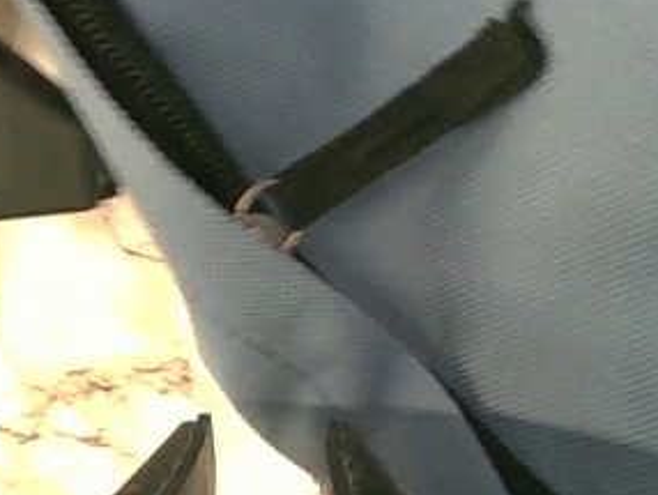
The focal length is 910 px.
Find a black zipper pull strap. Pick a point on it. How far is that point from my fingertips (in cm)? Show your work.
Where the fingertips would meet: at (268, 443), depth ≈ 14.9 cm
Black zipper pull strap: at (505, 58), depth ≈ 13.8 cm
Forward = object depth − fingertip depth = 13.8 − 14.9 = -1.1 cm
Right of the fingertips ≈ 3.7 cm
Down from the fingertips ≈ -6.0 cm
Distance = √(forward² + right² + down²) = √((-1.1)² + 3.7² + (-6.0)²) = 7.1 cm
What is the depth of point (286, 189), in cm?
14.8
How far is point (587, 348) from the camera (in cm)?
14.6
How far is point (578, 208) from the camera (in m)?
0.140
